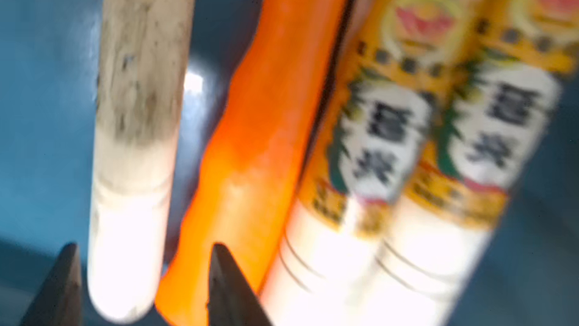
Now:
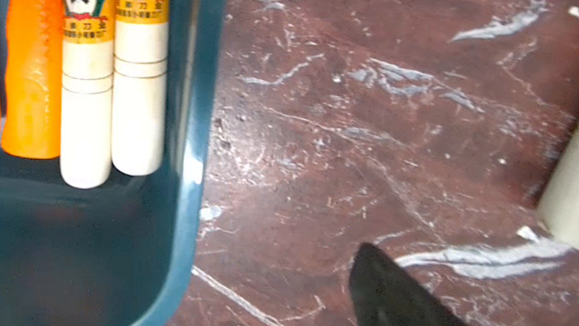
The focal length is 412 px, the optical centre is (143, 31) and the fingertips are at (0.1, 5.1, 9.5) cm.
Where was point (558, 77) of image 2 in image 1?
out of view
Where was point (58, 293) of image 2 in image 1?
out of view
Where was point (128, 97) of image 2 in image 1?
[393, 312]
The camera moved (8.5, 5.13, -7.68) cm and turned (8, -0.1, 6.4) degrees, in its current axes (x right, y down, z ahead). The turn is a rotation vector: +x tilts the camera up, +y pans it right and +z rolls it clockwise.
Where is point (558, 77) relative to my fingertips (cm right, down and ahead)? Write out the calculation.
Match in image 1: out of view, so can't triangulate
Estimated depth ~ 17.9 cm
Right of the camera = (x - centre x) * depth / focal length = (558 - 143) * 17.9 / 412 = 18.0 cm
Down from the camera = (y - centre y) * depth / focal length = (77 - 31) * 17.9 / 412 = 2.0 cm
Offset = (right, down, depth) - fingertips = (18.0, 2.0, 17.9) - (0.1, 5.1, 9.5) = (17.9, -3.1, 8.4) cm
Would the fingertips close on that exact spot? no
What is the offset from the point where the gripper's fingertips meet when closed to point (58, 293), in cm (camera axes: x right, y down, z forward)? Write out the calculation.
Match in image 1: out of view, so can't triangulate
Estimated depth ~ 17.0 cm
Right of the camera ~ -3.5 cm
Down from the camera ~ 10.1 cm
Offset = (right, down, depth) - fingertips = (-3.5, 10.1, 17.0) - (0.1, 5.1, 9.5) = (-3.6, 5.0, 7.5) cm
Would the fingertips close on that exact spot? no
